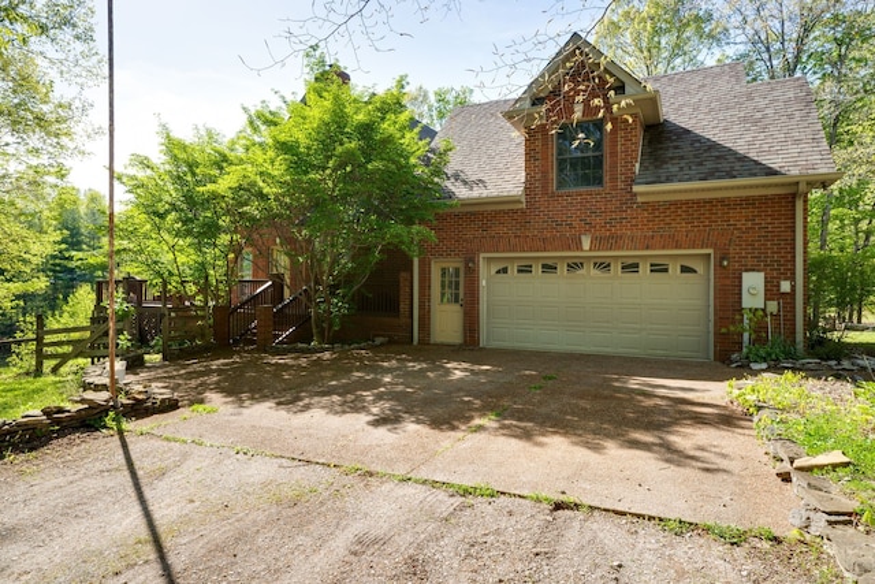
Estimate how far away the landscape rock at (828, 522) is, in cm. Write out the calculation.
Edges: (807, 527), (854, 527)
Real size: about 26.5 cm
Size in pixels = 854 - 807 = 47 px
Focal length: about 510 px
Distance from the camera = focal length * real size / size in pixels = 510 * 26.5 / 47 = 287.6 cm
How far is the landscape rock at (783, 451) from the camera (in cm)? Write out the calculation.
Edges: (765, 441), (799, 458)
Real size: about 30.0 cm
Size in pixels = sqrt((799 - 765)^2 + (458 - 441)^2) = 38 px
Distance from the camera = focal length * real size / size in pixels = 510 * 30.0 / 38 = 402.6 cm
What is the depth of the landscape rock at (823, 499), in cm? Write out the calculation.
Edges: (797, 493), (856, 507)
Real size: about 35.9 cm
Size in pixels = sqrt((856 - 797)^2 + (507 - 493)^2) = 61 px
Distance from the camera = focal length * real size / size in pixels = 510 * 35.9 / 61 = 300.1 cm
